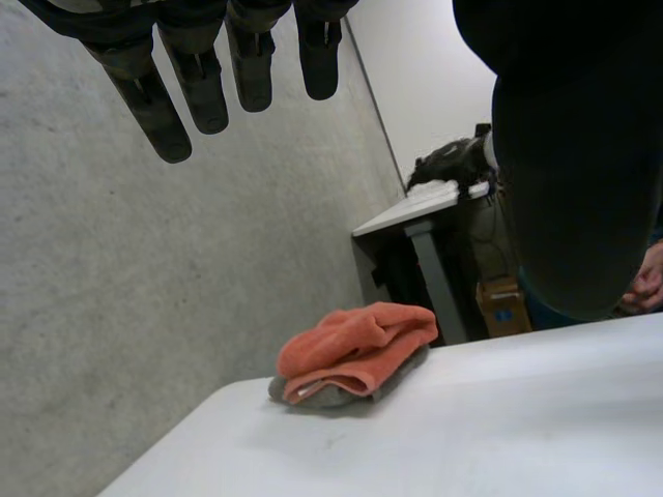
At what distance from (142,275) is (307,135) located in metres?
1.023

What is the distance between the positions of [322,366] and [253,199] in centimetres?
72.5

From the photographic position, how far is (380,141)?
2581 millimetres

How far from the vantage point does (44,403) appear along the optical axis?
600mm

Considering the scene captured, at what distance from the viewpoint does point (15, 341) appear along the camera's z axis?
0.589 metres

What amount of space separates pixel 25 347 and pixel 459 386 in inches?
24.85

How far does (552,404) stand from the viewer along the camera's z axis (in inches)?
17.79

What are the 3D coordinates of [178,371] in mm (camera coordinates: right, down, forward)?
(-312, 242, 821)

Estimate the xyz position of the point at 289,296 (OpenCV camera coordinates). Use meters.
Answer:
(-0.131, 0.136, 1.243)

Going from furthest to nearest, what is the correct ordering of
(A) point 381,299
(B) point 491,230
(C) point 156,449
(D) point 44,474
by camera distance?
(B) point 491,230, (A) point 381,299, (C) point 156,449, (D) point 44,474

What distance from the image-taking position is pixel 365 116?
7.958 ft

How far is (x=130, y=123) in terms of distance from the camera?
87.6 centimetres

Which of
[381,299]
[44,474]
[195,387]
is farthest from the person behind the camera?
[381,299]

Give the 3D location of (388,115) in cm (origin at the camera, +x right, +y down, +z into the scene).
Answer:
(36.4, -88.3, 262.2)

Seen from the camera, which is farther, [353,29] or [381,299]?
[353,29]

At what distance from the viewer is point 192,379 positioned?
846mm

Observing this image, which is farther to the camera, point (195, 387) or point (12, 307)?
point (195, 387)

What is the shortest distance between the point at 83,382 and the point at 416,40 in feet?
8.138

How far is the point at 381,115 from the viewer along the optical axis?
264.2cm

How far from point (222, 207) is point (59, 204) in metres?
0.418

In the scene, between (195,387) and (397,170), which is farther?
(397,170)

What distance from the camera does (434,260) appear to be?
1.683 metres

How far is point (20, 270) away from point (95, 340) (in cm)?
16.0
